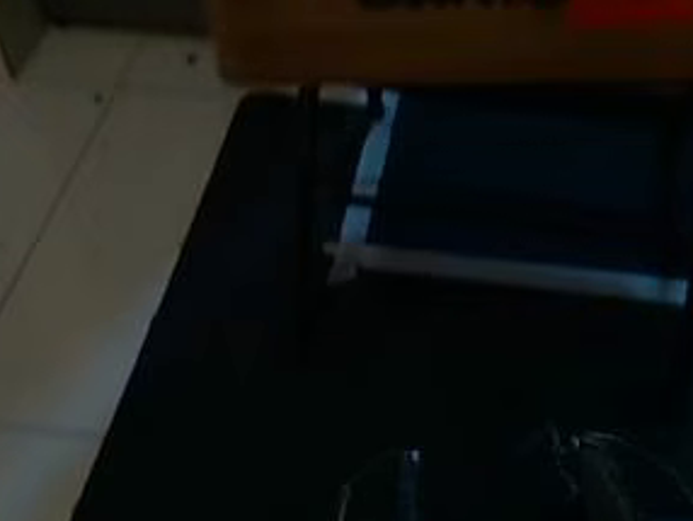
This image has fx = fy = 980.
From where the picture was taken, the spot at pixel [95, 311] is about 107.6 cm away.
From the spot at pixel [173, 456] to the spot at pixel [614, 304] it is 48.2 cm.
Measured from the camera, the spot at pixel [173, 456] is 93.8 cm away.
The spot at pixel [672, 258] sits 109.0 cm from the camera.
Checking the spot at pixel [432, 42] against the spot at pixel [614, 304], the farther from the camera turns out to be the spot at pixel [614, 304].
